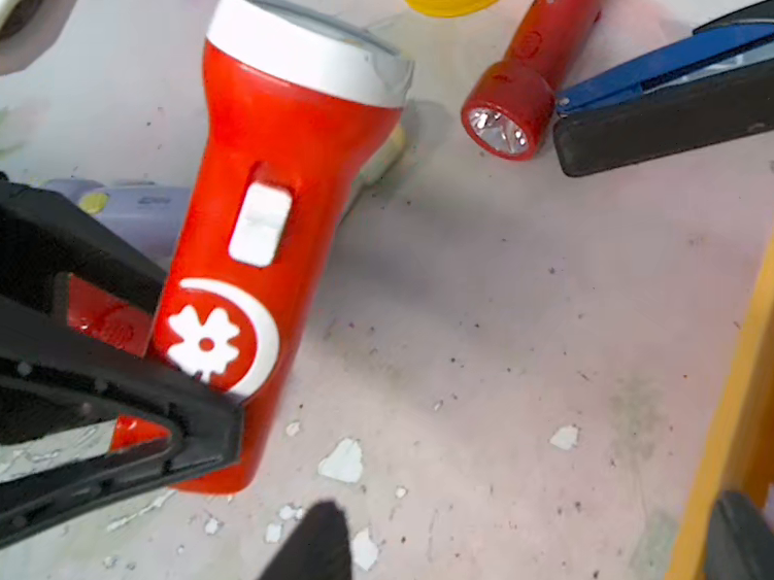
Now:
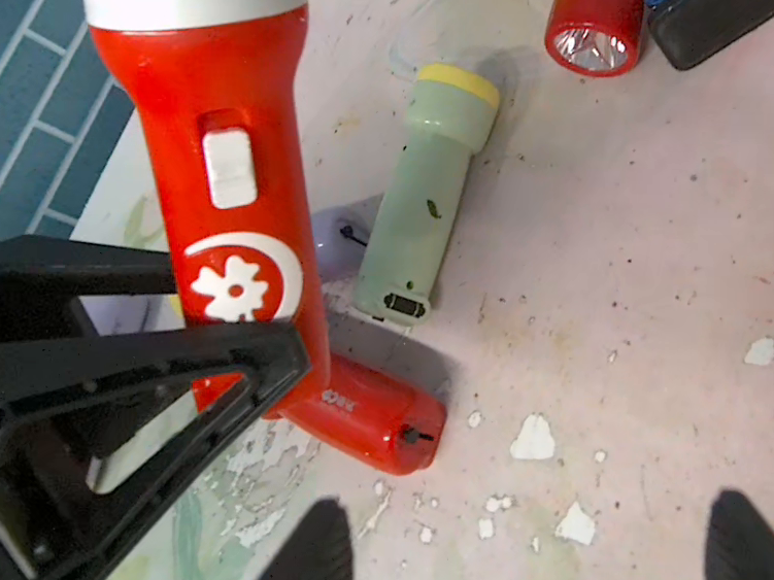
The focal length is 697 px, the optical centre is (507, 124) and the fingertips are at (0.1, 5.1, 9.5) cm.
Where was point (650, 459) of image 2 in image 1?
[445, 506]
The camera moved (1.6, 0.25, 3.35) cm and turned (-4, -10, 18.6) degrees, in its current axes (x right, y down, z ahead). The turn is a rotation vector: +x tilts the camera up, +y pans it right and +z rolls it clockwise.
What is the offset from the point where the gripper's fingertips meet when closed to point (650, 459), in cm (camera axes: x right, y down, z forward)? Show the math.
In image 1: (445, 506)
Lens distortion: small, but non-square pixels can throw off triangulation
Depth by eye ≈ 26.8 cm
Right of the camera ≈ 5.5 cm
Down from the camera ≈ 12.0 cm
Offset = (right, down, depth) - fingertips = (5.5, 12.0, 26.8) - (0.1, 5.1, 9.5) = (5.4, 6.9, 17.3) cm
Between the fingers? no
